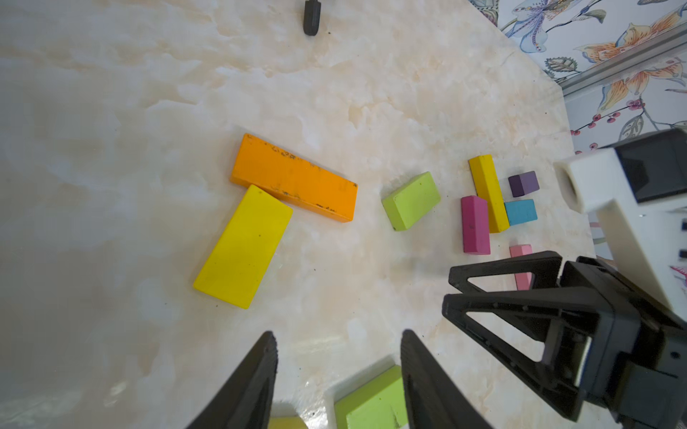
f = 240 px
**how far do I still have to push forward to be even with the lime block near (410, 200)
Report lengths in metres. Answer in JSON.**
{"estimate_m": 0.132}

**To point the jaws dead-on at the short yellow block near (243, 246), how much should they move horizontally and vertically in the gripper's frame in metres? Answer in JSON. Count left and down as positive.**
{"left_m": 0.054, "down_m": -0.010}

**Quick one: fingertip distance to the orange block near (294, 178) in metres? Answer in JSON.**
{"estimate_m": 0.099}

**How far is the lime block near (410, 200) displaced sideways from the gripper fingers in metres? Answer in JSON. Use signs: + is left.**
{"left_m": -0.063}

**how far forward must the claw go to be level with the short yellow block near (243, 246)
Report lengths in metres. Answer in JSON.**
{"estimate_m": 0.049}

